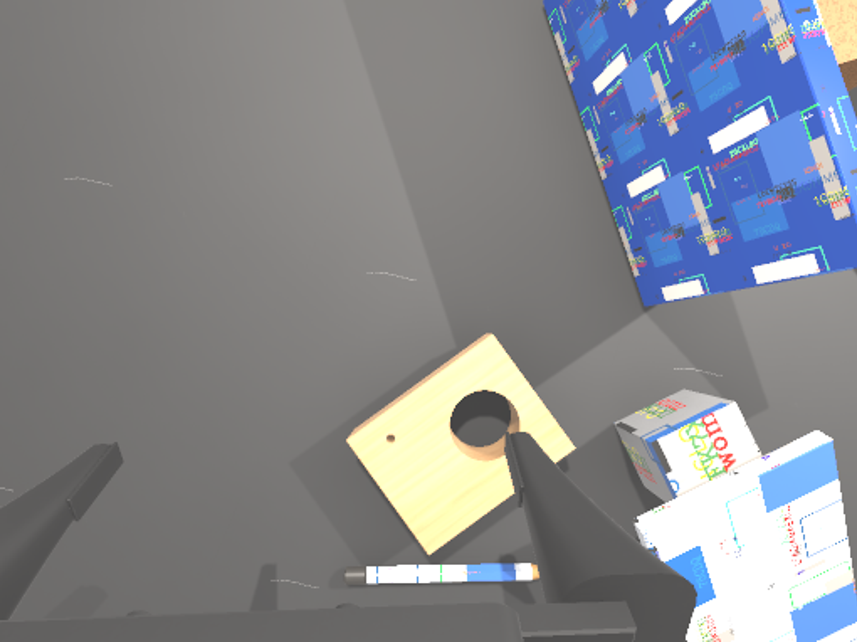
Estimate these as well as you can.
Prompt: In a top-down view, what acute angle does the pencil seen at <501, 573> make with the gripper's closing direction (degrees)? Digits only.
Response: 0

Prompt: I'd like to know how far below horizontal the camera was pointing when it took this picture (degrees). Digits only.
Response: 89

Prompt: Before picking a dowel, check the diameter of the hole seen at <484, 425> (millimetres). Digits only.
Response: 35

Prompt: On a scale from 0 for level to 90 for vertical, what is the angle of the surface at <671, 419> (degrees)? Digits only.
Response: 90

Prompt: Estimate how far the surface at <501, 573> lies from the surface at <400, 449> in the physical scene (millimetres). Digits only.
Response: 92

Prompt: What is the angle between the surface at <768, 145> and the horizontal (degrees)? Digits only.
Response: 76

